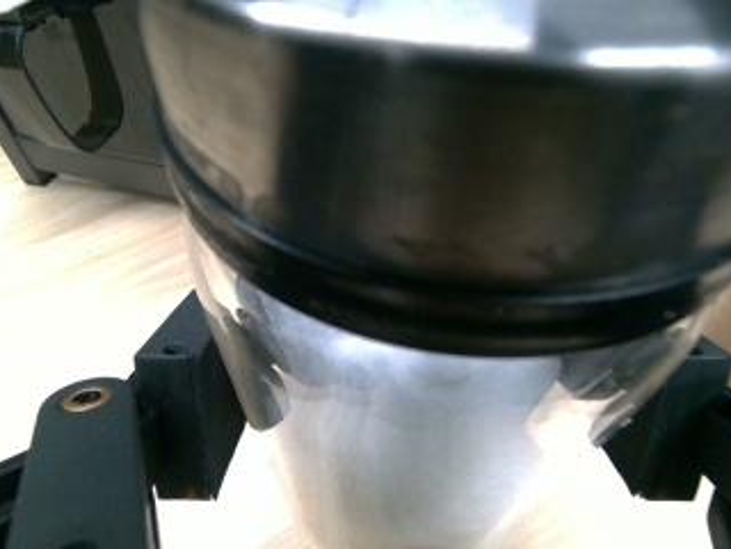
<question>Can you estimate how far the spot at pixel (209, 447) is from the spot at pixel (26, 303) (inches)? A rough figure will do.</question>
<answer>The straight-line distance between the spot at pixel (26, 303) and the spot at pixel (209, 447) is 7 inches.</answer>
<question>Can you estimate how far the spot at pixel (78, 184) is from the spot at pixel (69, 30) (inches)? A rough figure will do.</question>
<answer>The straight-line distance between the spot at pixel (69, 30) and the spot at pixel (78, 184) is 4 inches.</answer>
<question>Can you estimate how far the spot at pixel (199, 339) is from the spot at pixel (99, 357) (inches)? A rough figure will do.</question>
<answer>The straight-line distance between the spot at pixel (99, 357) and the spot at pixel (199, 339) is 6 inches.</answer>
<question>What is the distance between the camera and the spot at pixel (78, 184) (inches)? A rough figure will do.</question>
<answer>Seen from the camera, the spot at pixel (78, 184) lies at a depth of 11 inches.</answer>
